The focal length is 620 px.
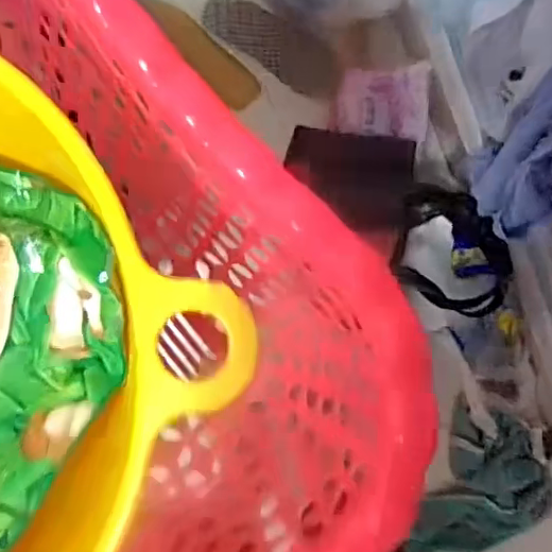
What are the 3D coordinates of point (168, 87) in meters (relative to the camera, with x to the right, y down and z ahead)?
(-0.032, -0.055, 0.180)

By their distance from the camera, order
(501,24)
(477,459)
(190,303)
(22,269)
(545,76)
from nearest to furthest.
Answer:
(190,303) → (22,269) → (545,76) → (501,24) → (477,459)

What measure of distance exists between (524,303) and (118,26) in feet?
2.34

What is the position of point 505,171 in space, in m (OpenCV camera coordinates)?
(0.247, -0.113, 0.666)

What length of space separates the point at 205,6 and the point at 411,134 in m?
0.34

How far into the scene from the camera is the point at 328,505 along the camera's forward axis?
0.18 meters

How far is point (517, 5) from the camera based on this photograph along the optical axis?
0.66 metres

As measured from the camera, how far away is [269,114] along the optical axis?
3.012ft

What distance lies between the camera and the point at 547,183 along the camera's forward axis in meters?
0.63

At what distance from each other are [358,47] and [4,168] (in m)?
0.72

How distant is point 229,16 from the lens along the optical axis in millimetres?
871

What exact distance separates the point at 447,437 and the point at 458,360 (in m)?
0.12

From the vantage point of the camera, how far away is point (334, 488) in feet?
0.59

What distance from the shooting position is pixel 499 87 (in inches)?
27.70

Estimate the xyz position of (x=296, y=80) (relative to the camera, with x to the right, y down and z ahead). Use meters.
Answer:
(0.030, -0.285, 0.892)

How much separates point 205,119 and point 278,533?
0.12m

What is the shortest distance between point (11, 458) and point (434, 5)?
27.26 inches

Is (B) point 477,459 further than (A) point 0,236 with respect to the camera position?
Yes

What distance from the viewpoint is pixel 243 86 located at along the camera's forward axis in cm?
90.7

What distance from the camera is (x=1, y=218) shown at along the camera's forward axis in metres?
0.22

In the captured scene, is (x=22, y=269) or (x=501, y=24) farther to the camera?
(x=501, y=24)

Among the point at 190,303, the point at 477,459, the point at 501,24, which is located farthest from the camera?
the point at 477,459

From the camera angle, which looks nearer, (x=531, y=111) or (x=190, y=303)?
(x=190, y=303)
